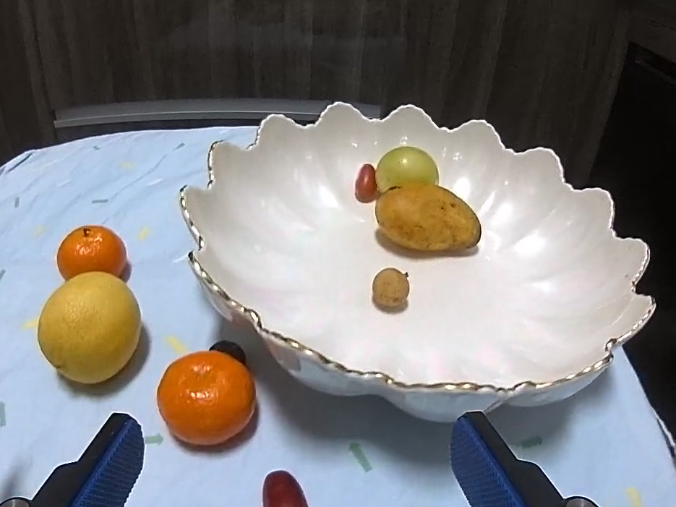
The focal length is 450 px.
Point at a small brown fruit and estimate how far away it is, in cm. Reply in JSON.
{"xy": [390, 288], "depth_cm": 25.2}
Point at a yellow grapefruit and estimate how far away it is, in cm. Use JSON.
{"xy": [89, 327], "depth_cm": 20.0}
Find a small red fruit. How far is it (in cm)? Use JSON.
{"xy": [365, 181], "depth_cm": 34.5}
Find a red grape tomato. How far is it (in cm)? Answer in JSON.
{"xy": [285, 505], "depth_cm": 16.9}
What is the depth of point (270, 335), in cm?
16.7
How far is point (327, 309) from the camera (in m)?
0.262
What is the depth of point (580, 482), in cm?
18.0
